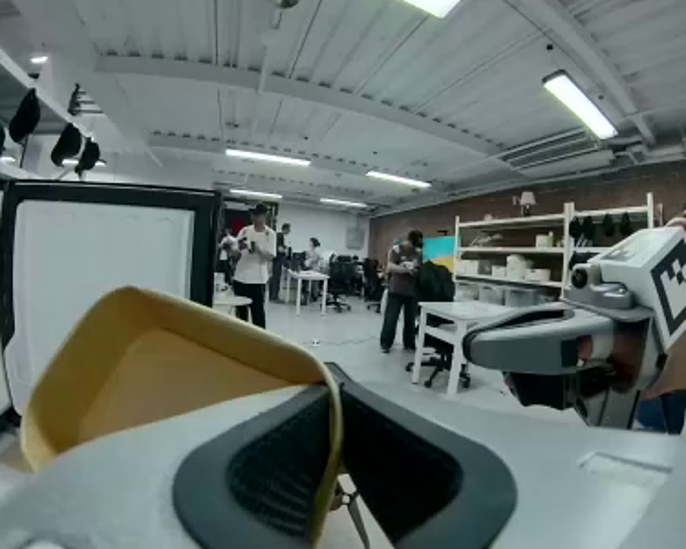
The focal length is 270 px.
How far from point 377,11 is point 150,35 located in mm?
1991

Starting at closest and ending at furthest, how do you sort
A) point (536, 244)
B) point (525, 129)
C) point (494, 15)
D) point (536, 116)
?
point (494, 15)
point (536, 116)
point (525, 129)
point (536, 244)

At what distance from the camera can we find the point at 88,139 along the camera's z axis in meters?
1.343

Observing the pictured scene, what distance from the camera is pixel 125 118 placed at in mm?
2782

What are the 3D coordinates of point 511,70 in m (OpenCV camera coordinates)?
(1.558, -1.822, 1.904)

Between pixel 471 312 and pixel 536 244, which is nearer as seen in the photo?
pixel 471 312

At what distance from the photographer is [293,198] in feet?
15.482

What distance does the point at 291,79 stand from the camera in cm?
244.9

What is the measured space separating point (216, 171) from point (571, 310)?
5268 mm

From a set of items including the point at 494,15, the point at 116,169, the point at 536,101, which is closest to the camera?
the point at 494,15

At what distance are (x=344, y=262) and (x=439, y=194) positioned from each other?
7.191 ft

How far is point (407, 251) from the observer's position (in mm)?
3423

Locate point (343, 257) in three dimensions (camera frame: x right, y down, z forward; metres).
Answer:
(0.000, -0.307, 4.862)

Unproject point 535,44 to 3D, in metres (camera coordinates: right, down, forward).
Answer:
(1.563, -1.792, 1.514)

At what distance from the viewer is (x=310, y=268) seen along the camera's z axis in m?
4.746

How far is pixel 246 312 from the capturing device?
2.858m

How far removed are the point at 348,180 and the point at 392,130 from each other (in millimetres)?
1501

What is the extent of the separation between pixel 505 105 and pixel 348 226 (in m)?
3.280

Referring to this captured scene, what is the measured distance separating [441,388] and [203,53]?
154.15 inches

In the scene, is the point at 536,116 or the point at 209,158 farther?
the point at 209,158

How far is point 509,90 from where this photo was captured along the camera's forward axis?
2.213 meters

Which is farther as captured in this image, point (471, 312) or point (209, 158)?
point (209, 158)

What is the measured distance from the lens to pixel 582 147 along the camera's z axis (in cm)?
258.6
